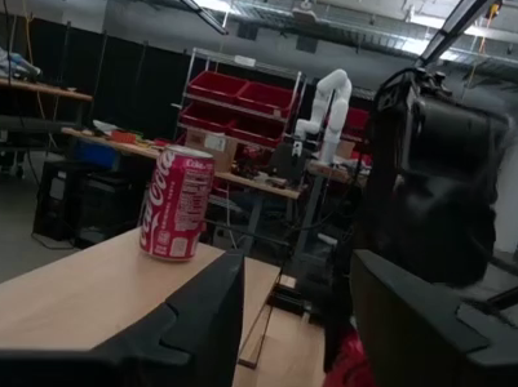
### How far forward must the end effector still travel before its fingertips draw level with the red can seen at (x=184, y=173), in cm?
Approximately 34.0 cm.

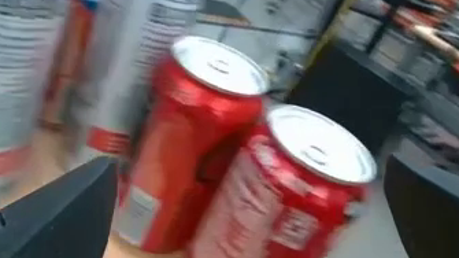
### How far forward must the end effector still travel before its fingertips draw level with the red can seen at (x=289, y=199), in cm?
Approximately 6.2 cm.

